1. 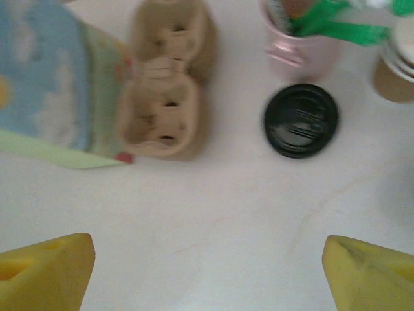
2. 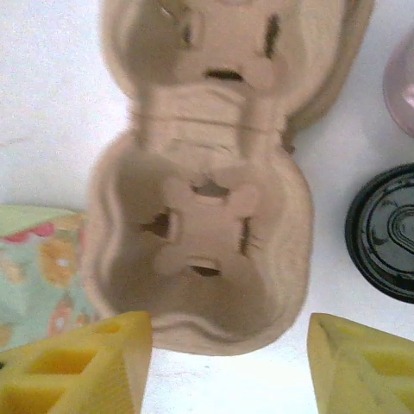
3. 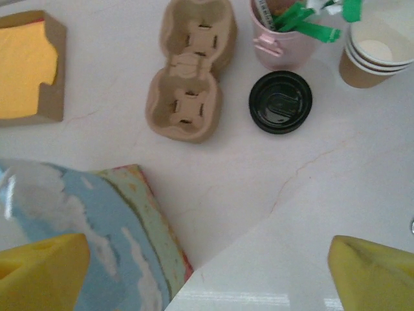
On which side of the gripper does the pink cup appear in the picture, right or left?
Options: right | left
right

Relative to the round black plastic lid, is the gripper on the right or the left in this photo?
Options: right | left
left

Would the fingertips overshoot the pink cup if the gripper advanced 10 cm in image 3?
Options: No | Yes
No

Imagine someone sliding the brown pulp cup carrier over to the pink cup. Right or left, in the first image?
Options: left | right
right

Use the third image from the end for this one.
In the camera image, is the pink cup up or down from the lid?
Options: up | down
up

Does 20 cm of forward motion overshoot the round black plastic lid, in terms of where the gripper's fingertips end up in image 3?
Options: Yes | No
No

